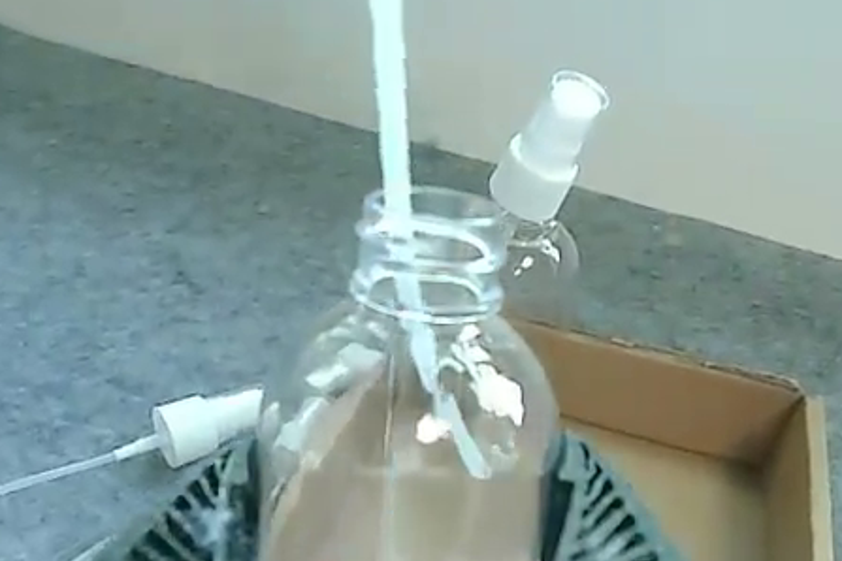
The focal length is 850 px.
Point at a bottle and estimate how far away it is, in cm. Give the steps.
Location: (407, 426)
Opposite edges: (259, 465), (539, 480)
Size in the image = √((539 − 259)² + (480 − 465)²) = 280 px
Real size ≈ 3.7 cm
Depth = focal length × real size ÷ size in the image = 850 × 3.7 ÷ 280 = 11.2 cm
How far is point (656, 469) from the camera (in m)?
0.315
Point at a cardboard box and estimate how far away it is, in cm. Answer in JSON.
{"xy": [718, 445], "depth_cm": 31.7}
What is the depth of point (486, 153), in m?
0.513
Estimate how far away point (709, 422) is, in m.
0.314
